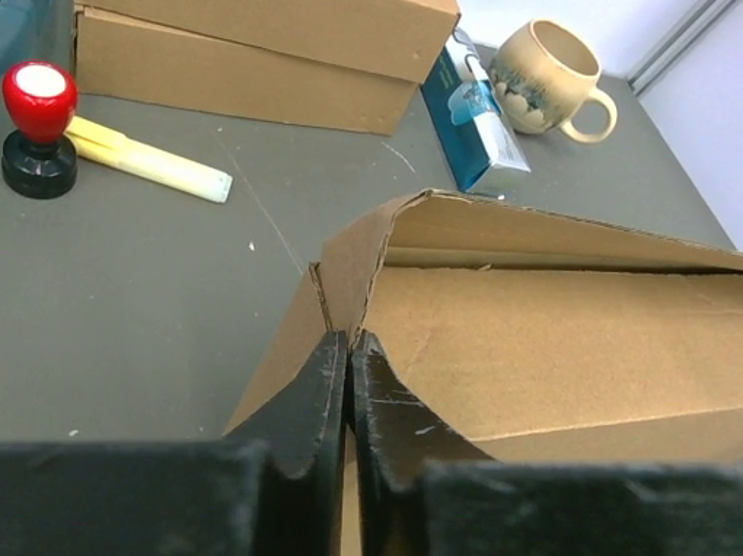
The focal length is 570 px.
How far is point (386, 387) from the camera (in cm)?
10.4
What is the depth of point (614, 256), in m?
0.204
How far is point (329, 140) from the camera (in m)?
0.473
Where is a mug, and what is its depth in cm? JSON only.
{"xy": [544, 70], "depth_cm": 52.6}
